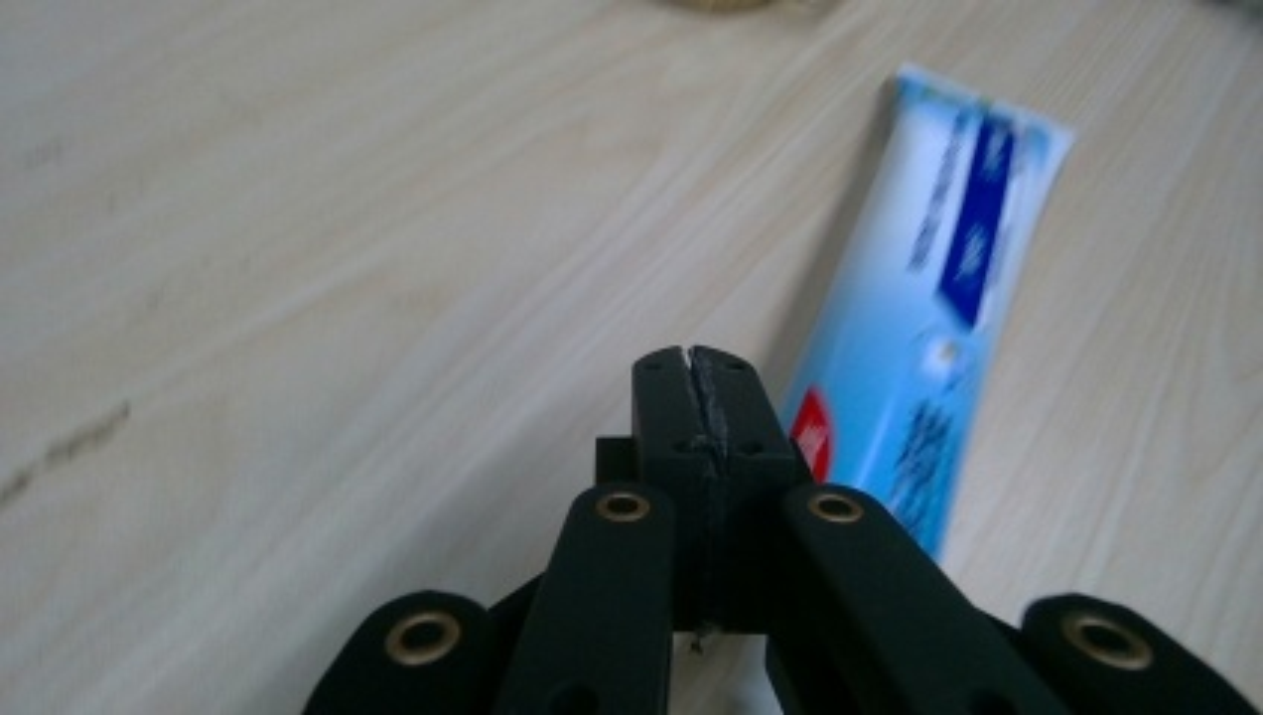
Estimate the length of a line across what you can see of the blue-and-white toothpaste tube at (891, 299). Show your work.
True span ≈ 4.3 cm
Edge pixels: (834, 281), (996, 333)
Span in pixels = sqrt((996 - 834)^2 + (333 - 281)^2) = 170 px
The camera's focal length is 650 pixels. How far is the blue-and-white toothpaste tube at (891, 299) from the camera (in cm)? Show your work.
Distance = focal length * true span / span in pixels = 650 * 4.3 / 170 = 16.4 cm
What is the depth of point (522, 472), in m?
0.14
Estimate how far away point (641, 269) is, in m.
0.17
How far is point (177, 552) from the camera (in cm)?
12.7
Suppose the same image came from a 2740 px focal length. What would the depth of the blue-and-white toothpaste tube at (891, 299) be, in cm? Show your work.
Distance = focal length * true span / span in pixels = 2740 * 4.3 / 170 = 69.3 cm
